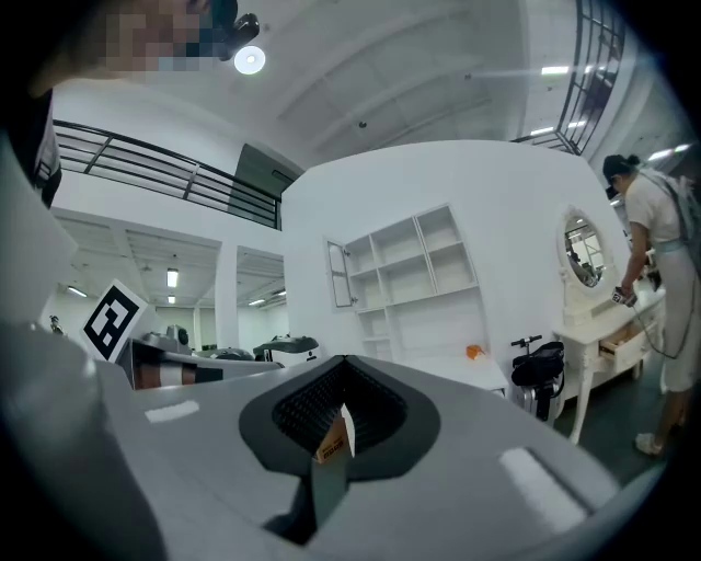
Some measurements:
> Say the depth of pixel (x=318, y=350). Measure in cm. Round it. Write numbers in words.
One hundred seventy centimetres
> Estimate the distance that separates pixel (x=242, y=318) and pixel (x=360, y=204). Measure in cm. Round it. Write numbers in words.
Six hundred twelve centimetres
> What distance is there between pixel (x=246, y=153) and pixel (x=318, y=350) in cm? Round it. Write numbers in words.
Four hundred fifty-two centimetres
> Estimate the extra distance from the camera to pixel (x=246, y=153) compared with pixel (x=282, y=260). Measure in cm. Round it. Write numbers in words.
Forty-seven centimetres
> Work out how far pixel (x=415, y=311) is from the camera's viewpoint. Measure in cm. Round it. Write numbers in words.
One hundred thirty-five centimetres
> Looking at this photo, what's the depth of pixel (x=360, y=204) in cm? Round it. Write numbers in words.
One hundred seventy centimetres
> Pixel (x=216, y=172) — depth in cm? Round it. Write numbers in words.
One hundred eighty-eight centimetres
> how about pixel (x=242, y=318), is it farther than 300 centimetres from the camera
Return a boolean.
True
